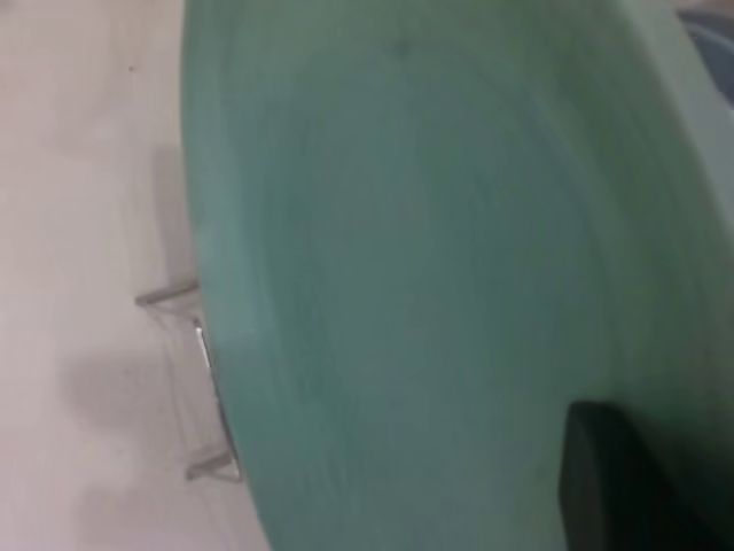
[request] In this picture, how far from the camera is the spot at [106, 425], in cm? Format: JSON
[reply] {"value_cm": 33.0}
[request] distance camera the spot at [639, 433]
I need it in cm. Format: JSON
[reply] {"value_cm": 11.1}
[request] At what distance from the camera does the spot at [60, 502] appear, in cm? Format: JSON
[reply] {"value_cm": 31.8}
